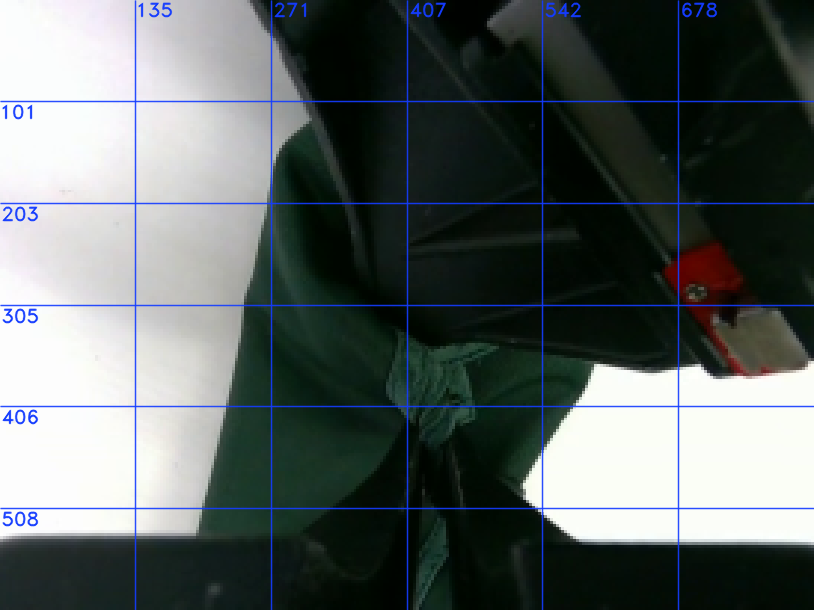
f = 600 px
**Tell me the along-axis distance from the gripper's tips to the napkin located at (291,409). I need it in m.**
0.008

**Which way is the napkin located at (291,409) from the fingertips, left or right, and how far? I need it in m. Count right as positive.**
-0.036

